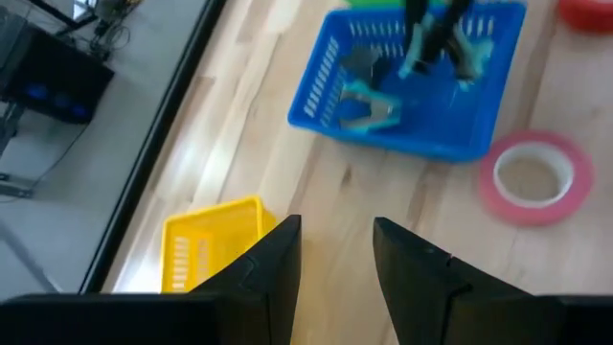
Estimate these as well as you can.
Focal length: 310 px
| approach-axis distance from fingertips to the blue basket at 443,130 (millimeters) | 161 |
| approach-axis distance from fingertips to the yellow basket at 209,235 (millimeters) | 187 |
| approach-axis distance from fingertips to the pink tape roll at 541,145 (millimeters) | 105 |
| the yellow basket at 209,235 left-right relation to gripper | left |
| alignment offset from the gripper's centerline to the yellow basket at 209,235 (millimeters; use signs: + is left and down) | (116, 114) |
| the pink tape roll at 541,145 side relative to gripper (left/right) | right |
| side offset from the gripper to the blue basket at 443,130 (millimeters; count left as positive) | -102 |
